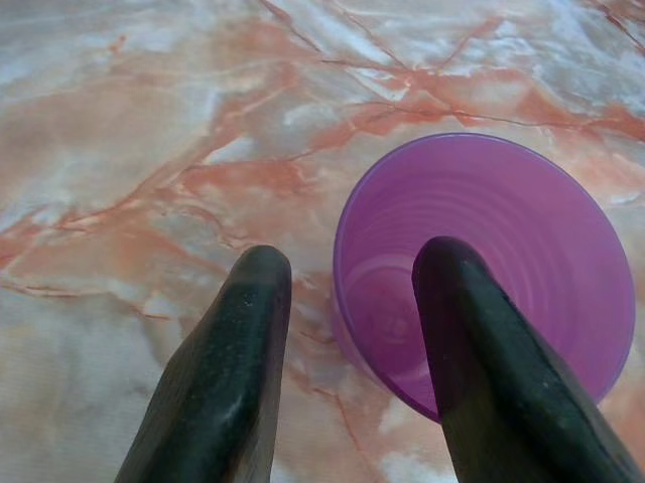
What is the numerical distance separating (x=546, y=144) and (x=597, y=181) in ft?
0.14

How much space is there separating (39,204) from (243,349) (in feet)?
0.54

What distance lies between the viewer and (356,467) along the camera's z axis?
0.15 metres

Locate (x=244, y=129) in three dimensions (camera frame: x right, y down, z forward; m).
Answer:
(-0.046, -0.062, 0.230)

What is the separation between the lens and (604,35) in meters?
0.42

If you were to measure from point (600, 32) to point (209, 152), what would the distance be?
43.3 cm

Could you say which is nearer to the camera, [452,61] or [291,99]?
[291,99]

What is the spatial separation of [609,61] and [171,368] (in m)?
0.47

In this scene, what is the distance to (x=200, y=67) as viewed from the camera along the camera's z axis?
24.9 cm

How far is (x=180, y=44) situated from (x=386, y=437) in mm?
249

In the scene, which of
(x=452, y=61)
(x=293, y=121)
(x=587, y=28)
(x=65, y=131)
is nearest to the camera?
(x=65, y=131)

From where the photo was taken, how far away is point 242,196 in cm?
20.5

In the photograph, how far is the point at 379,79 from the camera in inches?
11.18

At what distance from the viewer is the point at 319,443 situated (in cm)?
15.3

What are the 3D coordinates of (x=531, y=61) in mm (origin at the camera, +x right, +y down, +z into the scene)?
(176, -153, 351)

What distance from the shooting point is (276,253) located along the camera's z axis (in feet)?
0.33

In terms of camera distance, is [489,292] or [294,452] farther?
[294,452]

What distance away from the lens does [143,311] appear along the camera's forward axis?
16.4cm

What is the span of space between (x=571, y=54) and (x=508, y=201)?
33.6cm

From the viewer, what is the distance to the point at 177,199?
19.6 cm

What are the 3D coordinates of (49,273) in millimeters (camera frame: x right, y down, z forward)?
(-111, 13, 164)

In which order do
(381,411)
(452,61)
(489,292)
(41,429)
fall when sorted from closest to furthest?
(489,292) < (41,429) < (381,411) < (452,61)

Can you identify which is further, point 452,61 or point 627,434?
point 452,61
